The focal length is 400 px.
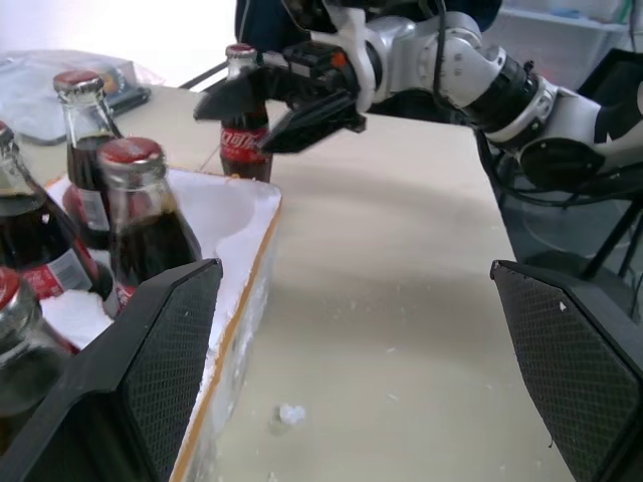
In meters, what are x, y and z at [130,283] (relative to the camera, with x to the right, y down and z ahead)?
(-0.101, 0.022, 0.210)

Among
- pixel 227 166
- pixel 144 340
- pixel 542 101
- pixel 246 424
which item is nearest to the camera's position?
pixel 144 340

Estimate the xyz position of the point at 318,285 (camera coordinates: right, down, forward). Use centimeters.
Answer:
(-0.1, 4.0, 37.2)

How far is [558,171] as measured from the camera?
0.343 metres

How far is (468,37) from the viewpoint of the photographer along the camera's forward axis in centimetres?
30.6

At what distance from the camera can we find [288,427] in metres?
0.267

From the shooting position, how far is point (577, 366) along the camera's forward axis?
6.9cm

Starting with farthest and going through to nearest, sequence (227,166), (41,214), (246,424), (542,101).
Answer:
(227,166)
(542,101)
(246,424)
(41,214)

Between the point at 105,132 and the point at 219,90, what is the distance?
9.0cm

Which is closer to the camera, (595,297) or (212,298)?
(595,297)

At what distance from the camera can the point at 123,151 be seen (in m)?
0.184

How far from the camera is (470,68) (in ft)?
1.018

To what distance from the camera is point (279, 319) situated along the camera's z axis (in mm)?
336

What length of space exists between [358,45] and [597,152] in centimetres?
21.7

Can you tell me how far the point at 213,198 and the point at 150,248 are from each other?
107mm

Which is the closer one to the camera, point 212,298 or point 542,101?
point 212,298

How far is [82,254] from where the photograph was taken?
241 mm

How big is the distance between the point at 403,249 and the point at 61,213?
0.310m

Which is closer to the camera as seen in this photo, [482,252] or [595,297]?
[595,297]

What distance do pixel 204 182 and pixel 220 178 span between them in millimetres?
13

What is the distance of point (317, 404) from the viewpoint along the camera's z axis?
0.281m

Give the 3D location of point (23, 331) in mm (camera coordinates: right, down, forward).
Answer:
(-97, 29, 128)
